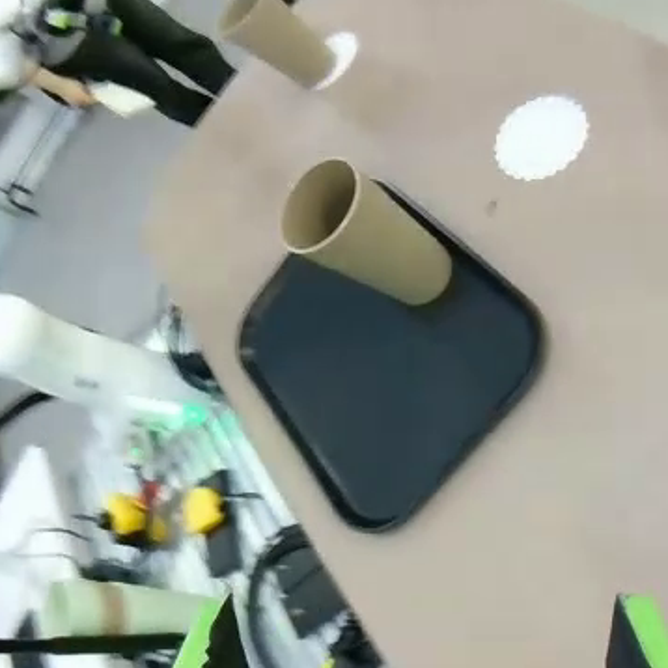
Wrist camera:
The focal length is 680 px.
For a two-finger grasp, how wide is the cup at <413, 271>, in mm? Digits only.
75
